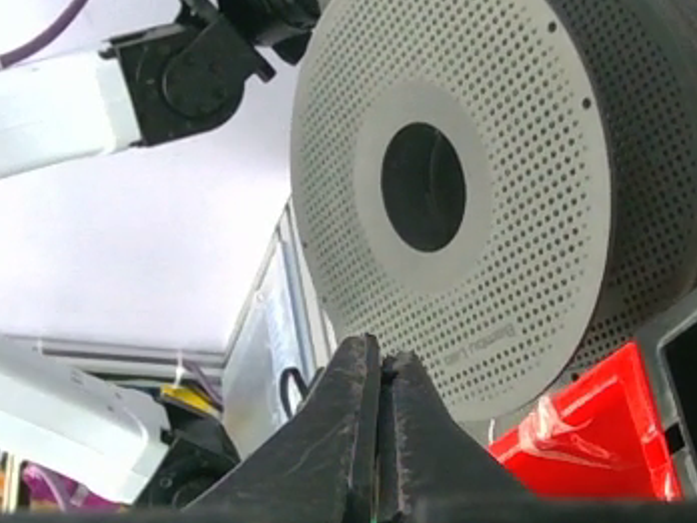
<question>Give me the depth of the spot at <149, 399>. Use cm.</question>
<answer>60 centimeters, roughly.</answer>
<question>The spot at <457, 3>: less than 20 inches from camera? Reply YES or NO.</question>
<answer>YES</answer>
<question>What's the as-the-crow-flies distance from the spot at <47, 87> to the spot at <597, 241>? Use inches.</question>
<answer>The distance is about 12 inches.</answer>
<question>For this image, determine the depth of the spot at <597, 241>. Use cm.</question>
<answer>It's roughly 29 centimeters from the lens.</answer>
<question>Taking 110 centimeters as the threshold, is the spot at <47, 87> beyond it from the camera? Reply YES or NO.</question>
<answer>NO</answer>
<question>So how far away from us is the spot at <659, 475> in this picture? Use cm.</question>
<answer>Approximately 23 centimeters.</answer>
